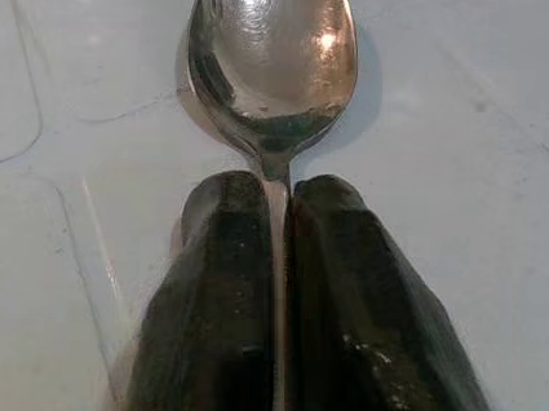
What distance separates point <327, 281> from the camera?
0.071 m
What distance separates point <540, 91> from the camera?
0.140 m
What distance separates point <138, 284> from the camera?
0.094 m
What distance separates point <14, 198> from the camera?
0.100 m
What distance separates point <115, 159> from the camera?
0.108 m
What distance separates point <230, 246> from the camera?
0.079 m
